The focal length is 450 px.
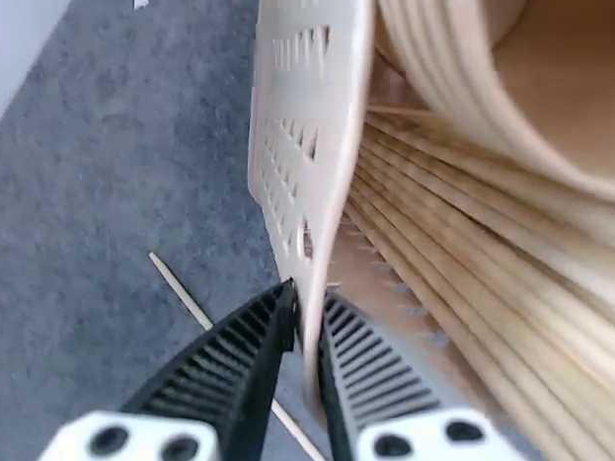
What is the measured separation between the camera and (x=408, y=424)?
76mm

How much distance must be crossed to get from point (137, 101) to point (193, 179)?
6.8 cm

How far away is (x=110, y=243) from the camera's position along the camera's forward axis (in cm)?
31.2

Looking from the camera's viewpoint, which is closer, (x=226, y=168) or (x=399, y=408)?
(x=399, y=408)

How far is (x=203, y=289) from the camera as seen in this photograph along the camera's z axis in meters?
0.296

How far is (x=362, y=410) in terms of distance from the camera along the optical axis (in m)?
0.084

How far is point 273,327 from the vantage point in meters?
0.112

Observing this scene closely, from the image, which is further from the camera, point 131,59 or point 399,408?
point 131,59

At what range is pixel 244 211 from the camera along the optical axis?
283 mm

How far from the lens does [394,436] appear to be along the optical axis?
75 mm

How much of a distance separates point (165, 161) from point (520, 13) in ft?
0.745

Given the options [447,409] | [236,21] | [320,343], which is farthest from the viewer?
[236,21]

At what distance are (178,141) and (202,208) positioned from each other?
47mm

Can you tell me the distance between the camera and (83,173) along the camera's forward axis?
1.035 feet

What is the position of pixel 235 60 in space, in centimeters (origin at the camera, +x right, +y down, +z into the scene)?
(-4.5, -10.5, 27.7)

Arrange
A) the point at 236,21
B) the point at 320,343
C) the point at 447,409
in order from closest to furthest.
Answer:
1. the point at 447,409
2. the point at 320,343
3. the point at 236,21

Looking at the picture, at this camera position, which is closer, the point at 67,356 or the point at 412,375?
the point at 412,375

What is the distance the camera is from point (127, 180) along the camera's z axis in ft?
1.003

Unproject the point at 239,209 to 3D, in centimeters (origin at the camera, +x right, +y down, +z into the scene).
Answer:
(-4.3, -1.3, 28.3)

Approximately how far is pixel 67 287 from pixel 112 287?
3.5cm

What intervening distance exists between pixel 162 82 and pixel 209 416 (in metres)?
0.259

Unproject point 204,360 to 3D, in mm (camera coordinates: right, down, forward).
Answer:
(-22, 28, 97)

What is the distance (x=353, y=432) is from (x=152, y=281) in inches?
10.00
